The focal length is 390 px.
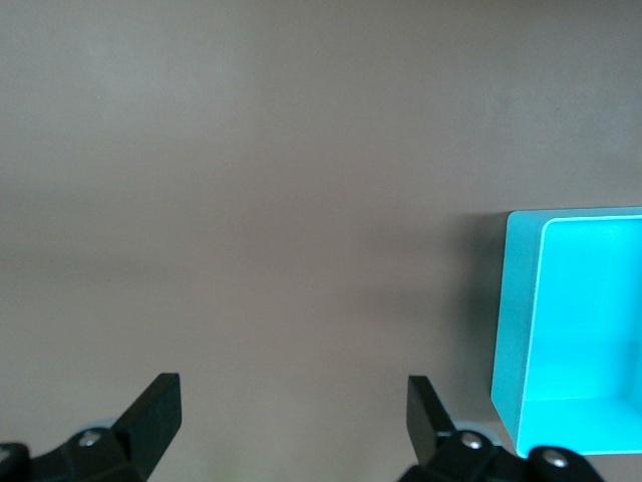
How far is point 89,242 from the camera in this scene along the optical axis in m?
0.523

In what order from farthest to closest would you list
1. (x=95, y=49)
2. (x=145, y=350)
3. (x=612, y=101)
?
(x=145, y=350) → (x=612, y=101) → (x=95, y=49)

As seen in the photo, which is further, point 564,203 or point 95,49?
point 564,203

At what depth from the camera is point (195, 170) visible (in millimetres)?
502

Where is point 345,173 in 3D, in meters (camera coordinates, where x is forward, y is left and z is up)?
(0.508, -0.029, 0.091)

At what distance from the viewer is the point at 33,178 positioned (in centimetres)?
49.9

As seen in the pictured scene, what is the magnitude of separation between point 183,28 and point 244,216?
237mm

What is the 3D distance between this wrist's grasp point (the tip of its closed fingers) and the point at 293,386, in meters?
0.453

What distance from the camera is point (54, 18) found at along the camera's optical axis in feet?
1.490

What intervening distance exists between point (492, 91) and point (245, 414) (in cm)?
57.6

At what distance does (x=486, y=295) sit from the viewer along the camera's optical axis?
1.827 feet

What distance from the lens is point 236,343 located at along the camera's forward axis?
1.858 feet

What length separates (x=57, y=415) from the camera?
59.1 cm

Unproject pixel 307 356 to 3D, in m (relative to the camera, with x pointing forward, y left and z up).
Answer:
(0.575, 0.024, -0.169)

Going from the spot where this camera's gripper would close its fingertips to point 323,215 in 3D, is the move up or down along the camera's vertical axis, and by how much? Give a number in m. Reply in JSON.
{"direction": "up", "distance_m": 0.097}

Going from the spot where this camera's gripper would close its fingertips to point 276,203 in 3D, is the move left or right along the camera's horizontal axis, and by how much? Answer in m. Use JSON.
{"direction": "left", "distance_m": 0.052}

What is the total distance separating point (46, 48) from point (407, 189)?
1.560 ft

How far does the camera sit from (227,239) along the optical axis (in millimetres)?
527

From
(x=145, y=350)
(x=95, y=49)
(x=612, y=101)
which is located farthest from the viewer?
(x=145, y=350)

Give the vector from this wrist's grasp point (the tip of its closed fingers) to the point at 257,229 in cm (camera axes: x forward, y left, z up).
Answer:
(36.0, 7.9, 7.8)

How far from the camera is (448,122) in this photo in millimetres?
495

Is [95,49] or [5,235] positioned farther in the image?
[5,235]

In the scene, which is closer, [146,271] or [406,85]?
[406,85]

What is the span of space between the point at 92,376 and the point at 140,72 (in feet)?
1.435

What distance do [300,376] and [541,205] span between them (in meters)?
0.420

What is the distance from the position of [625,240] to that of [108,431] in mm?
649

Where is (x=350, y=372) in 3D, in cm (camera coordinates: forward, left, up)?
(58.3, -4.0, -19.4)
